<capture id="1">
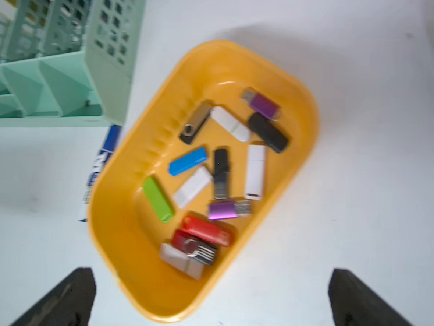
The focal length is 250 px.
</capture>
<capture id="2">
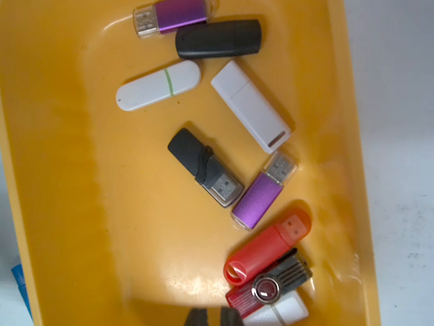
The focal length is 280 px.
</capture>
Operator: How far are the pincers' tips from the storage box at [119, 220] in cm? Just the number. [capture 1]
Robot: 23.3
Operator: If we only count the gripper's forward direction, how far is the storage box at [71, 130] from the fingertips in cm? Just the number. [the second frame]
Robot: 11.1
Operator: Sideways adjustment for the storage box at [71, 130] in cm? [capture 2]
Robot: left by 8.7
